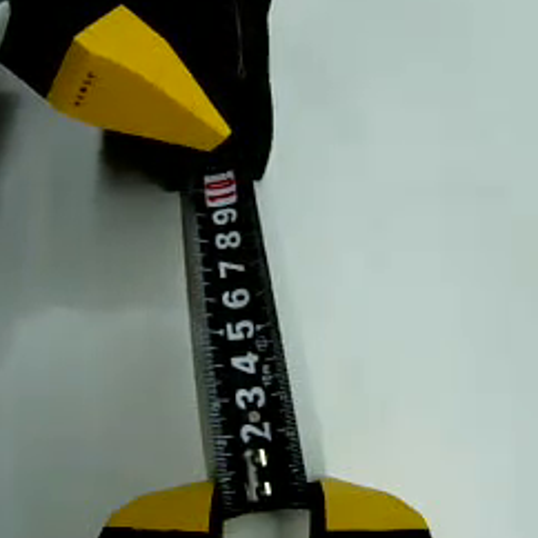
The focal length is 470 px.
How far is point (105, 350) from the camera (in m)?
0.148
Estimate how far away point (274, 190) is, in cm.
16.8
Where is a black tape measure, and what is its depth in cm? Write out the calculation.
Pixel: (245, 394)
Edges: (197, 350), (278, 336)
Size in the image = sqrt((278 - 197)^2 + (350 - 336)^2) = 82 px
Real size: about 2.2 cm
Depth = focal length * real size / size in the image = 470 * 2.2 / 82 = 12.6 cm
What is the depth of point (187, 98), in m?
0.127
